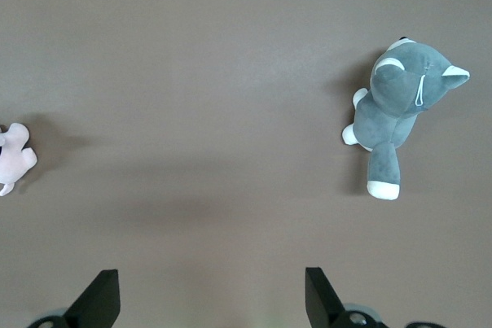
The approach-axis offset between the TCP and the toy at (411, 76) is 32 cm.
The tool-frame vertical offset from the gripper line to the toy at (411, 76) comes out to 15 cm up.
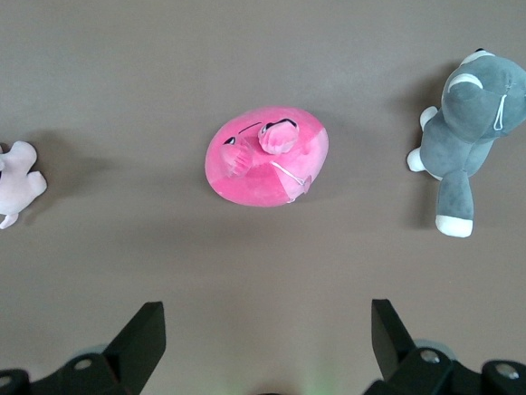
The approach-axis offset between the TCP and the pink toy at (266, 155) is 30 cm.
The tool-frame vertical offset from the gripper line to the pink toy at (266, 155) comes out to 6 cm up.
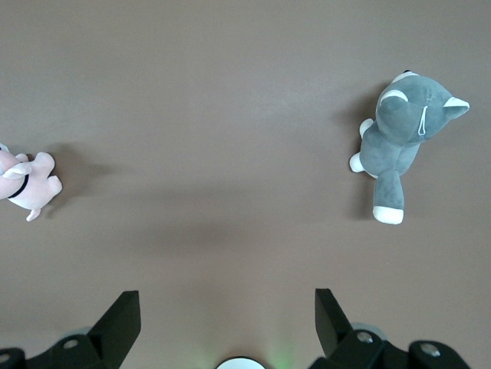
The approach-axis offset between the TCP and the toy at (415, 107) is 32 cm.
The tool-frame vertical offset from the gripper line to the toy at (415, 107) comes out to 15 cm up.
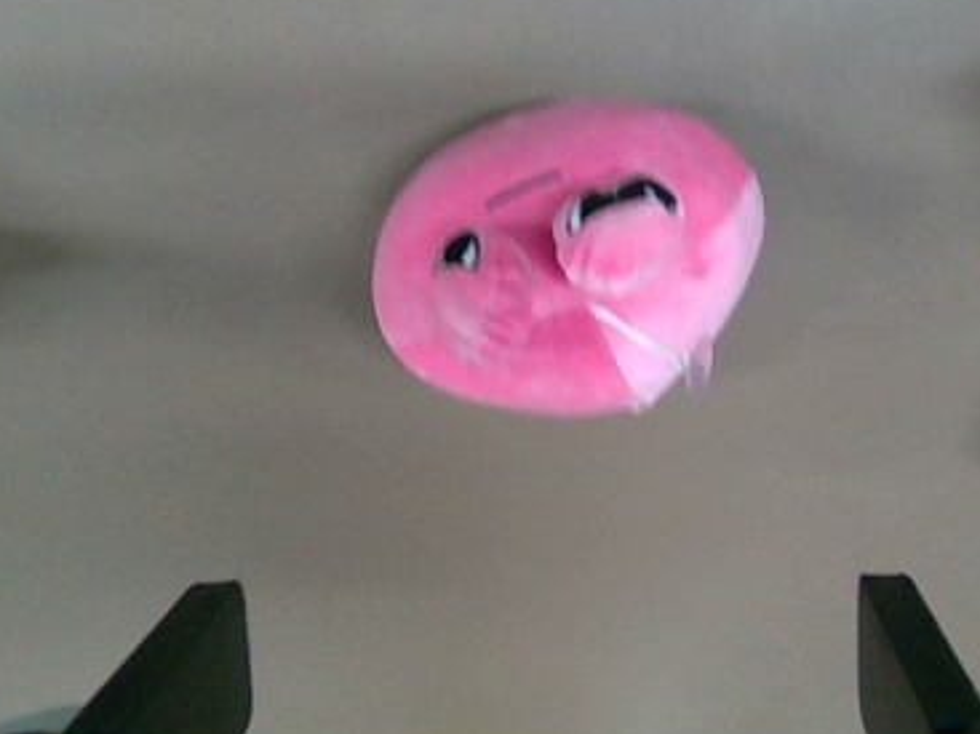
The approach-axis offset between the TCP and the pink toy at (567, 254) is 23 cm.
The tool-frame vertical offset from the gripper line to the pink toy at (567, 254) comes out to 2 cm up.
